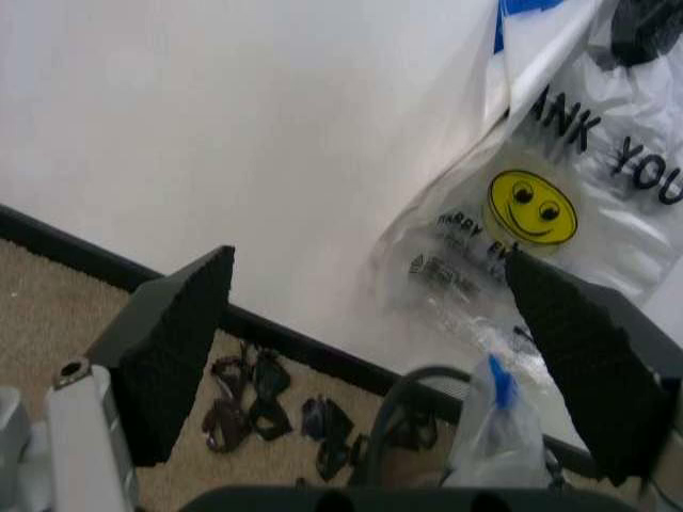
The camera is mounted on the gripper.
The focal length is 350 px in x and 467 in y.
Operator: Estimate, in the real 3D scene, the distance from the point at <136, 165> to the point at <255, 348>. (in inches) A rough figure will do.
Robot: Around 11 in.
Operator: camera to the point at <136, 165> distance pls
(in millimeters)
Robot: Around 469 mm.
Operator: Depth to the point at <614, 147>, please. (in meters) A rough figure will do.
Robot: Around 0.37 m.
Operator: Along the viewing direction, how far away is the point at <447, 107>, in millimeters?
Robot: Around 411 mm.
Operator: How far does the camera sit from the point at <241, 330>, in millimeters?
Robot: Around 598 mm.
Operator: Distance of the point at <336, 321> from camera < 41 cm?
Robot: No.
